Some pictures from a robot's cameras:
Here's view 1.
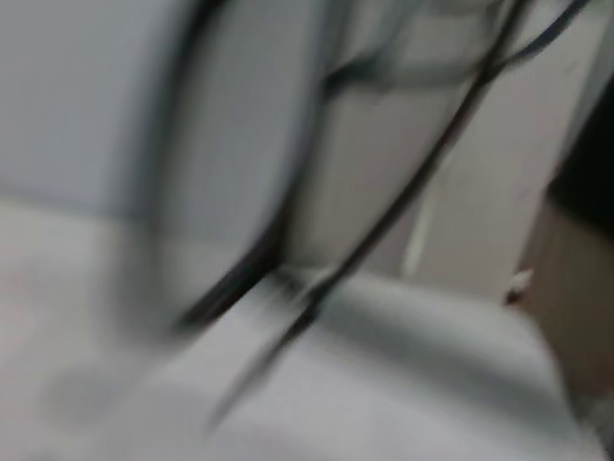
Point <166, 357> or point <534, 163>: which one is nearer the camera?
Closer: point <166, 357>
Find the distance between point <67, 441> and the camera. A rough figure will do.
I'd estimate 465 mm.
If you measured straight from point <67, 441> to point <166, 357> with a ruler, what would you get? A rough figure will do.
That's roughly 103 mm.
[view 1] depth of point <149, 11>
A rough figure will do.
651 mm from the camera.
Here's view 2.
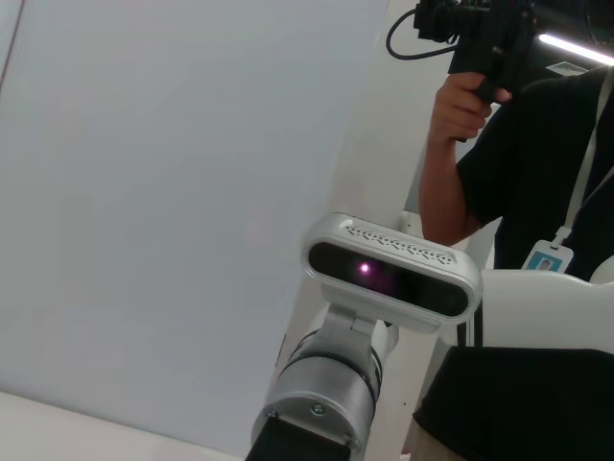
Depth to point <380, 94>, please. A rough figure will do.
About 1532 mm from the camera.
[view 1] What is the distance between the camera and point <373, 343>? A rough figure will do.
Roughly 651 mm from the viewpoint.
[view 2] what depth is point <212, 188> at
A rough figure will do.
Its depth is about 657 mm.
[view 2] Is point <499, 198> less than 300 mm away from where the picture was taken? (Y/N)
N
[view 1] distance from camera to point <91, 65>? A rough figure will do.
Approximately 656 mm.
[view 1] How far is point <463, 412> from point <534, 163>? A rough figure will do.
Roughly 671 mm.
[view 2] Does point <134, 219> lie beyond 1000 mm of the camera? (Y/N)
N
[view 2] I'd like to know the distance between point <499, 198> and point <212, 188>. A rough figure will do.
My estimate is 346 mm.
